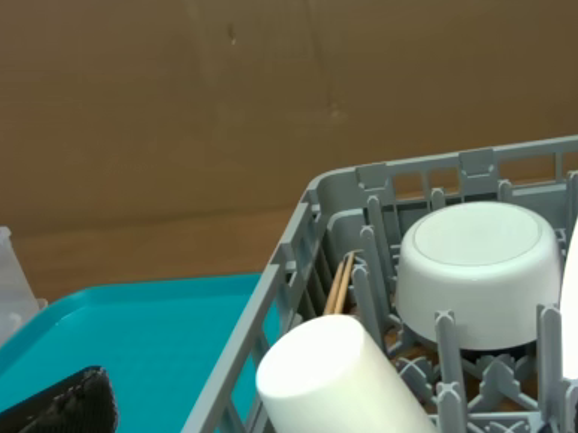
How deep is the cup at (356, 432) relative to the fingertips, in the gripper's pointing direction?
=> about 3.1in
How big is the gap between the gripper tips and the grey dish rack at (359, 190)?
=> about 14.6in
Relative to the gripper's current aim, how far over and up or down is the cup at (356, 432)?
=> right 0.2in, down 4.0in
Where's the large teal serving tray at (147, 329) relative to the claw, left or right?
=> left
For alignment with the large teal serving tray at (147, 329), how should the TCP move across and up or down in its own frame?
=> left 7.6in, down 8.8in
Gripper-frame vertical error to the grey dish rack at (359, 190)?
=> down 3.9in
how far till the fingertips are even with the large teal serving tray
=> about 12.1in
